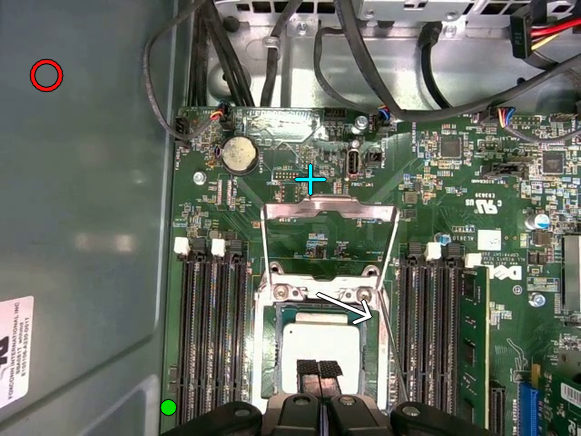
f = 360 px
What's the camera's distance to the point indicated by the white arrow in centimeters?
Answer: 20.1
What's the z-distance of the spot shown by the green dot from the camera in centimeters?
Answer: 20.5
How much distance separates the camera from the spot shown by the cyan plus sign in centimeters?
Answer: 21.1
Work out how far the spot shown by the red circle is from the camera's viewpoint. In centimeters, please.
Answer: 11.4
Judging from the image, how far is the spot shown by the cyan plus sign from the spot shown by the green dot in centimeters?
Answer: 15.5
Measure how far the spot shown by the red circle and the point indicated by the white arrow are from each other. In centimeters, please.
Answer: 18.1
